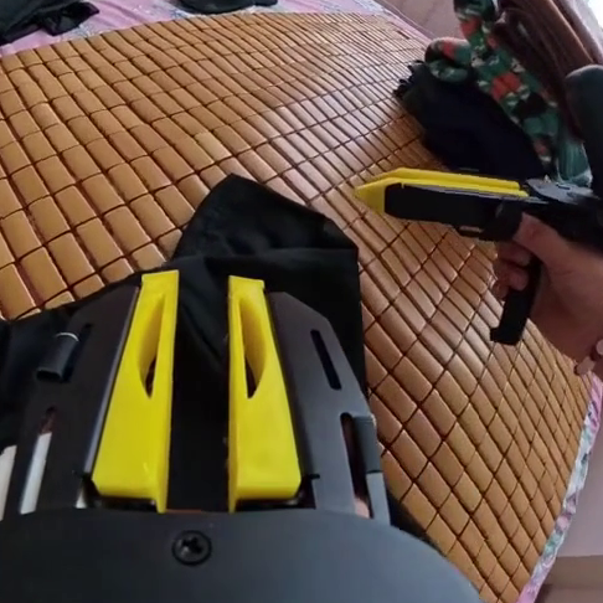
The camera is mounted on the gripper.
Find which of the spot at (413, 455) and the spot at (302, 26) lies farther from the camera.
=> the spot at (302, 26)
How far does the camera sit from the spot at (431, 396)? A rough figure will do.
=> about 360 mm
Of the spot at (194, 362) and the spot at (127, 144), which has the smaller depth?
=> the spot at (194, 362)
